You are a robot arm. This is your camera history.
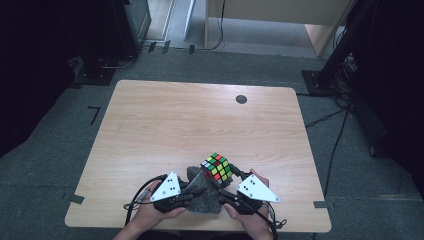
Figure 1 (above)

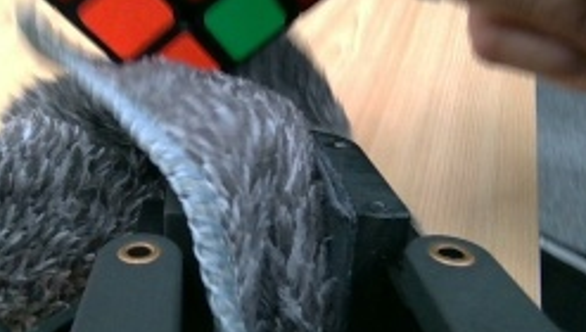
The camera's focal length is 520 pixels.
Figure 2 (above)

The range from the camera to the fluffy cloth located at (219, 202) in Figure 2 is 78 mm.
